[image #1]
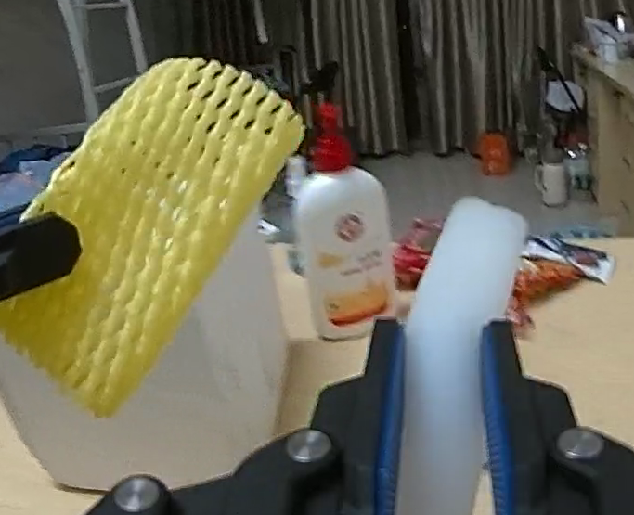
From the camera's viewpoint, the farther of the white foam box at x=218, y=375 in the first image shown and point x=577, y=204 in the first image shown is point x=577, y=204 in the first image shown.
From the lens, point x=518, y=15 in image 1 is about 10 feet away.
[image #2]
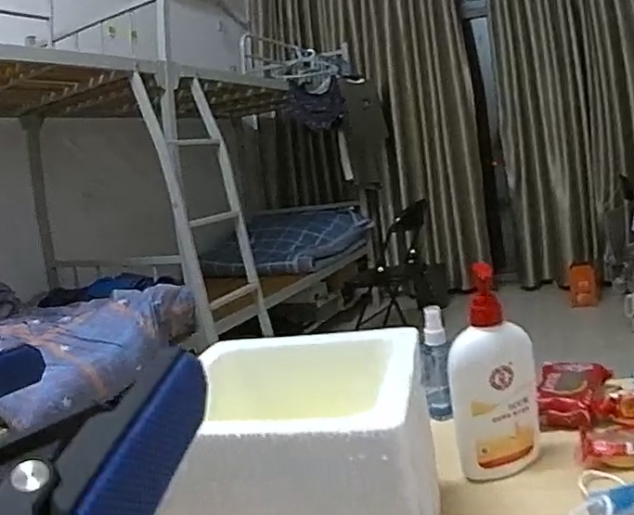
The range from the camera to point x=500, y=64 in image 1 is 11 feet.
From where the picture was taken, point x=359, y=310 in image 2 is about 12 feet away.
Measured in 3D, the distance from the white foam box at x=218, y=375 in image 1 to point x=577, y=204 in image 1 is 9 feet.
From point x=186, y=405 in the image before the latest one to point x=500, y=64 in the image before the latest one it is 12 feet.
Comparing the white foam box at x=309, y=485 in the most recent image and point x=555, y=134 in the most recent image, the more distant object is point x=555, y=134 in the most recent image.
